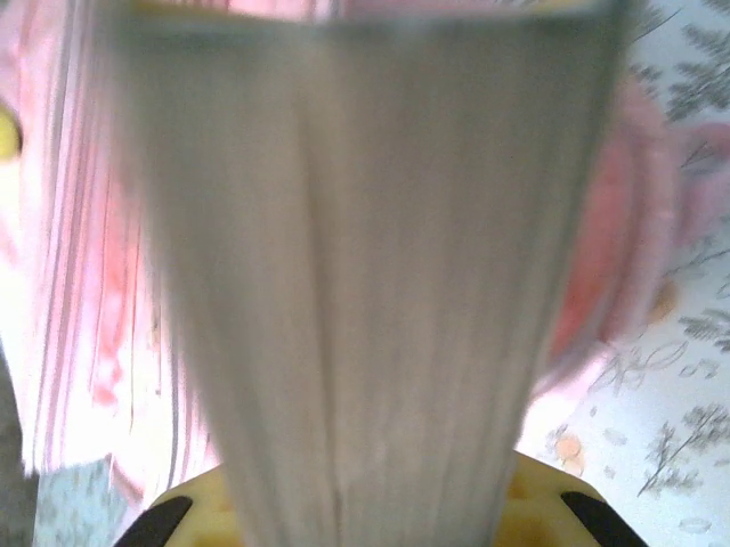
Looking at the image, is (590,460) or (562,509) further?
(590,460)

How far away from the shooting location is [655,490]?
0.209 metres

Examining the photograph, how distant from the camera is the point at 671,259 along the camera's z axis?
222 mm

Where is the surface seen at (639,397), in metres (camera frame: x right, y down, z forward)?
(0.135, 0.062, 0.220)

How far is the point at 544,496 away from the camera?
0.061 m

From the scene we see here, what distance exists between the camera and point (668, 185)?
22.7 centimetres

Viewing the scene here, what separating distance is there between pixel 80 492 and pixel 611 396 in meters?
0.631

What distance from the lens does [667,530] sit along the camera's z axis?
0.204 metres

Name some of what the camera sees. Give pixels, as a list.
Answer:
- book (365,286)

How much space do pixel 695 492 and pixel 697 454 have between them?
0.056 feet

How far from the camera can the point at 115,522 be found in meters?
0.496

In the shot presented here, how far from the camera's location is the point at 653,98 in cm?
24.0

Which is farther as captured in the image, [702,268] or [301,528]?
[702,268]

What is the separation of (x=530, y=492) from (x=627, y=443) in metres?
0.197

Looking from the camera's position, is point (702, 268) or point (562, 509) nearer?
point (562, 509)

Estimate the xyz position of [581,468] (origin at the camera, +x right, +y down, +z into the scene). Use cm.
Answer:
(11.1, 10.2, 23.0)

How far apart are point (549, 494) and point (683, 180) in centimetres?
22.6

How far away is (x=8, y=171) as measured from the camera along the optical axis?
16.8cm
